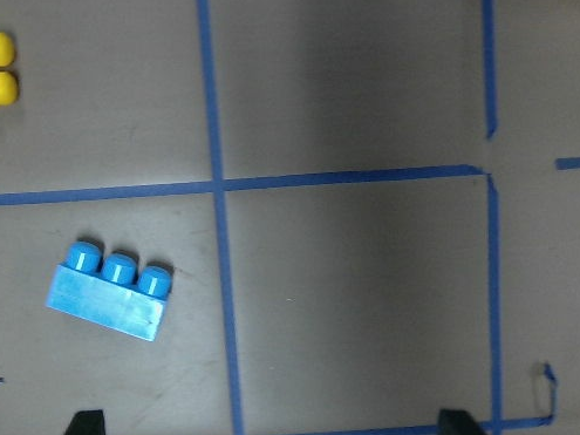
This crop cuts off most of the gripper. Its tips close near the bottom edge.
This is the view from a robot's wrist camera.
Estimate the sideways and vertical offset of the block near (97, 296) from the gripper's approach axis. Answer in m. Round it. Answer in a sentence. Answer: Move the gripper 0.13 m to the left and 0.04 m down.
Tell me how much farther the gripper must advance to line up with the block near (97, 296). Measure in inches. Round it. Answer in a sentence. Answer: Along the gripper's pointing direction, the block near (97, 296) lies ahead of the fingertips by 12 in.
